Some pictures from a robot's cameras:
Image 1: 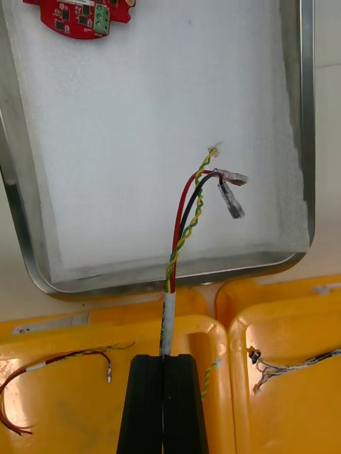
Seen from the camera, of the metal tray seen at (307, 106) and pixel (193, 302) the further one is pixel (193, 302).
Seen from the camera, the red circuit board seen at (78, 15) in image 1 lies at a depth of 8.6 in.
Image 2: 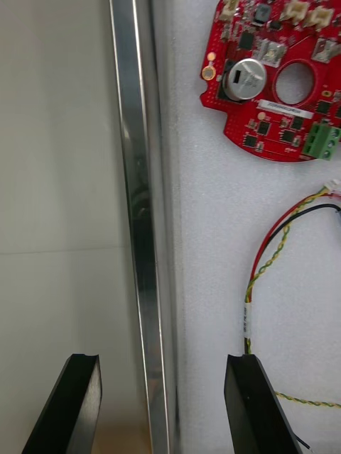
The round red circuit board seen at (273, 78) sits 5.2 in from the camera.
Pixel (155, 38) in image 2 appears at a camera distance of 5.3 in.
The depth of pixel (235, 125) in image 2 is 5.5 in.
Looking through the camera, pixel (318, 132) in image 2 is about 5.4 in away.
